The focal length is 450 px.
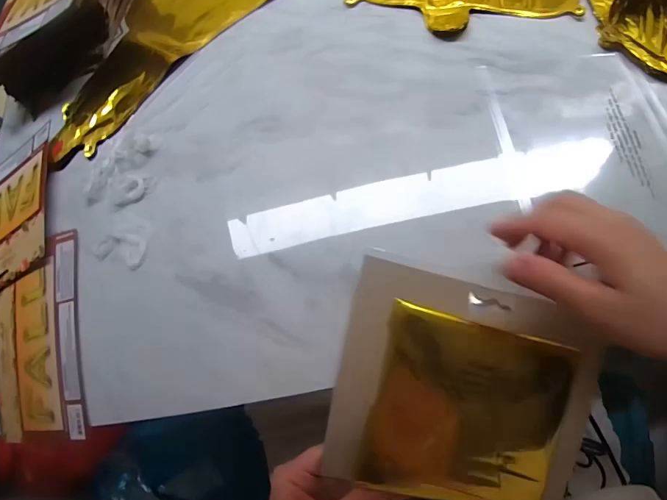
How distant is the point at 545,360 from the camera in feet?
0.94

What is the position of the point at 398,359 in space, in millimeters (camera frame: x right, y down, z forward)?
(43, 74, 300)

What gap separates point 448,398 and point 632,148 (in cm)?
26.6

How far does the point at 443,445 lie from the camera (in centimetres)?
28.8

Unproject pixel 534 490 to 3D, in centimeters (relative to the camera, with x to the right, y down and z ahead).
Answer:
(13.7, 18.0, 27.7)

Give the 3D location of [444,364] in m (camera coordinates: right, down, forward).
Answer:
(0.074, 0.078, 0.294)

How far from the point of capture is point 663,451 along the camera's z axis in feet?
1.60

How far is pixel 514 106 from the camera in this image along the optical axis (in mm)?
355

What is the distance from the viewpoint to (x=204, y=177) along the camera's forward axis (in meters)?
0.40

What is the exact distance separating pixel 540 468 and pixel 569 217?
0.19 meters

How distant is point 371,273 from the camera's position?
31.2 cm

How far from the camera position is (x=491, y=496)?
281 mm

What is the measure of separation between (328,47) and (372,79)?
64 millimetres

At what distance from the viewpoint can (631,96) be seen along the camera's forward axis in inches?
13.18

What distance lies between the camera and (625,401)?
536mm
